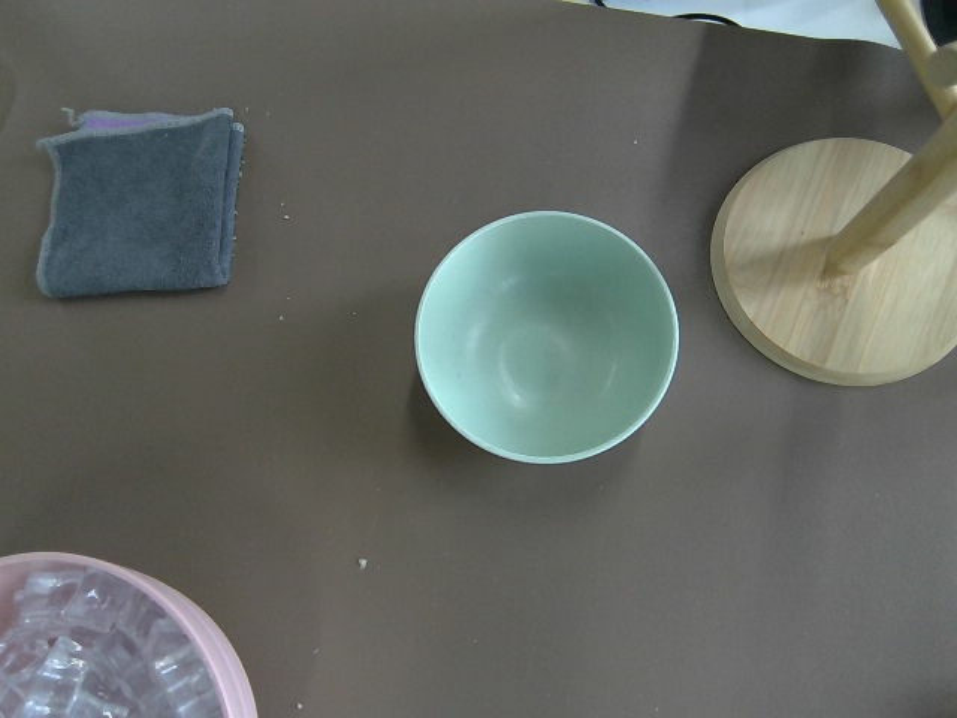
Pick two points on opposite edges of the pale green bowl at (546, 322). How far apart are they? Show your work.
Actual size ≈ 13.3 cm
Edges: (416, 337), (678, 337)
Size in pixels = 678 − 416 = 262 px
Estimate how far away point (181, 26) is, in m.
0.492
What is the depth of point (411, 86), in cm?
46.2
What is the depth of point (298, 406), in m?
0.415
